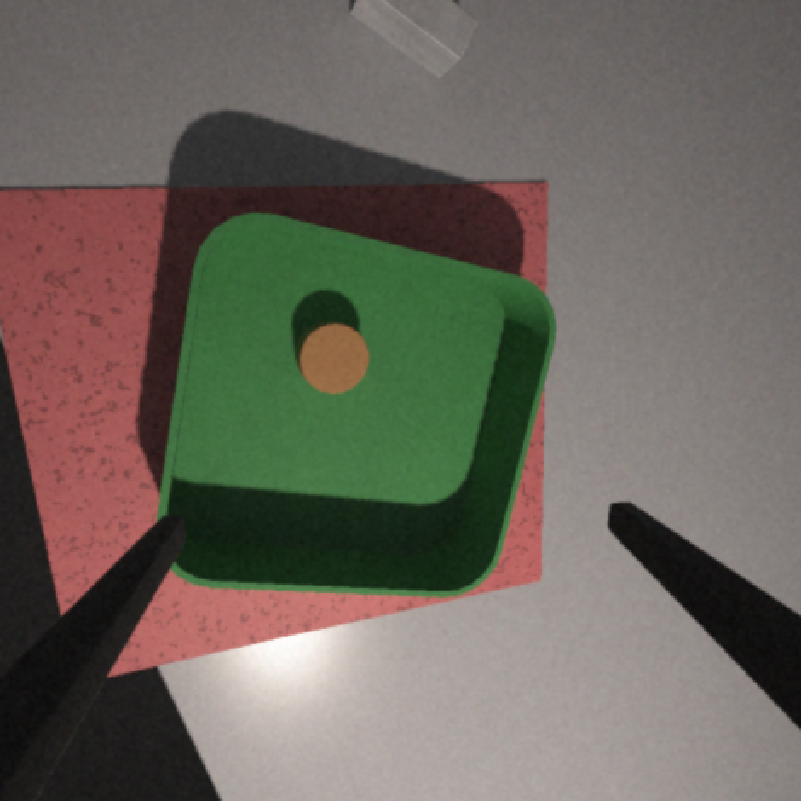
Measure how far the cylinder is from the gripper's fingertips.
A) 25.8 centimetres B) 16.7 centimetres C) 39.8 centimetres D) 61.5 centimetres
A)
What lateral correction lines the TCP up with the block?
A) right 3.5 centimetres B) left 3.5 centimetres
A)
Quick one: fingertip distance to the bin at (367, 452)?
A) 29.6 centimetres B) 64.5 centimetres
A)
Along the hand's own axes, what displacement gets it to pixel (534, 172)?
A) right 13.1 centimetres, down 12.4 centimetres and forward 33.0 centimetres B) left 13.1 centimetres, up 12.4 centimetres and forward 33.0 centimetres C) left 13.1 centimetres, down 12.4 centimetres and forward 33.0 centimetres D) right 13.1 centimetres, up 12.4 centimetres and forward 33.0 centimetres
D)
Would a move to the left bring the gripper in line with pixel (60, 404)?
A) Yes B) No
A)
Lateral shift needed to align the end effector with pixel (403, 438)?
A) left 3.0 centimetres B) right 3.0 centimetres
B)
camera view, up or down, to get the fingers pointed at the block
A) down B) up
B)
